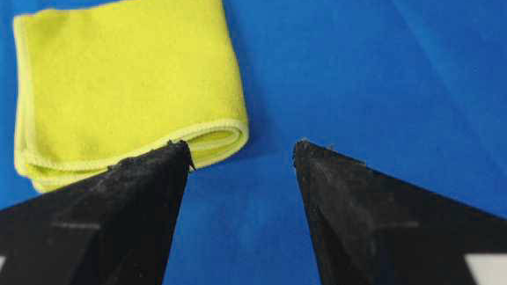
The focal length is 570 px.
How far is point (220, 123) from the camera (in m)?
0.337
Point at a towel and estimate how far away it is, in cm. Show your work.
Pixel: (123, 77)
Opposite edges: (17, 103), (237, 69)
Apparent size = √((237 − 17)² + (103 − 69)²) = 223 px
Physical size ≈ 14.6 cm
Depth = focal length × physical size ÷ apparent size = 570 × 14.6 ÷ 223 = 37.3 cm
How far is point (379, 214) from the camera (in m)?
0.093
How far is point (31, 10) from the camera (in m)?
0.454
